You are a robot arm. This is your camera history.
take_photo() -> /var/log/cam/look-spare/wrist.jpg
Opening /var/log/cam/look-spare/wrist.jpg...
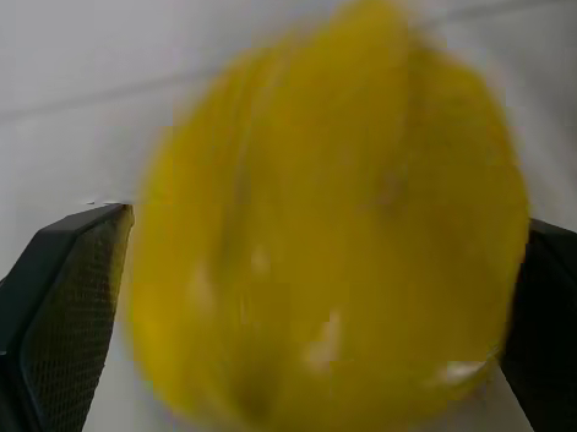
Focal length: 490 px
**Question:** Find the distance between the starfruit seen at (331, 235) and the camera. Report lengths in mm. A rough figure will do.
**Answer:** 71mm

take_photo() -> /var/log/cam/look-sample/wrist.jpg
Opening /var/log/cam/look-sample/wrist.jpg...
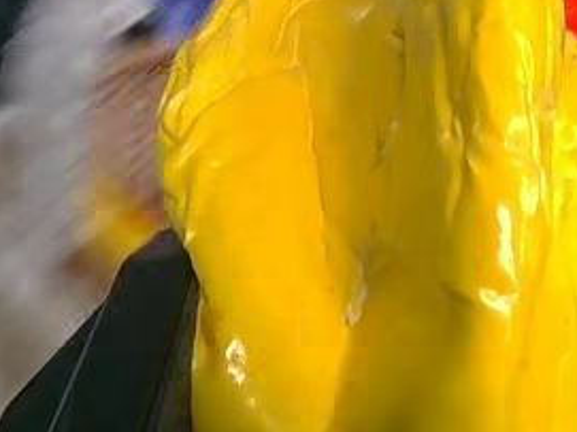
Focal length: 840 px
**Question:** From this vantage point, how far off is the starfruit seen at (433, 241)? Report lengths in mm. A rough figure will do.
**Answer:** 64mm

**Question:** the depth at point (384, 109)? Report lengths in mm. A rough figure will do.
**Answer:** 77mm

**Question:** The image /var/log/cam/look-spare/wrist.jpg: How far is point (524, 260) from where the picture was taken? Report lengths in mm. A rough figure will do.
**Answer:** 79mm

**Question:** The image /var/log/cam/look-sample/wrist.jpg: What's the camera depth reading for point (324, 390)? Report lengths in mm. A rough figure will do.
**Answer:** 67mm

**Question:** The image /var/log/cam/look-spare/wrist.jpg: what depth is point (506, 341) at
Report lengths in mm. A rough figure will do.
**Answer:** 83mm

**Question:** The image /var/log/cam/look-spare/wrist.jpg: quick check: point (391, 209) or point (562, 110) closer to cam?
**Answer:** Point (391, 209)

